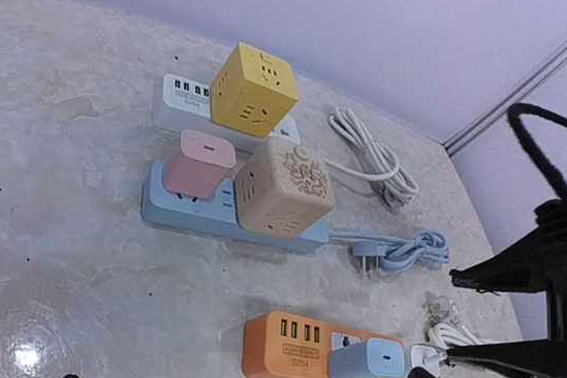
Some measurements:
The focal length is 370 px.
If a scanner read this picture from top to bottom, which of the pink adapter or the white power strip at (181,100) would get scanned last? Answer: the pink adapter
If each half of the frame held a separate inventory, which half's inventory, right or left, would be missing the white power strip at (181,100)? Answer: right
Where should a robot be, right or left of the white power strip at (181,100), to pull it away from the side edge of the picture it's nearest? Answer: right
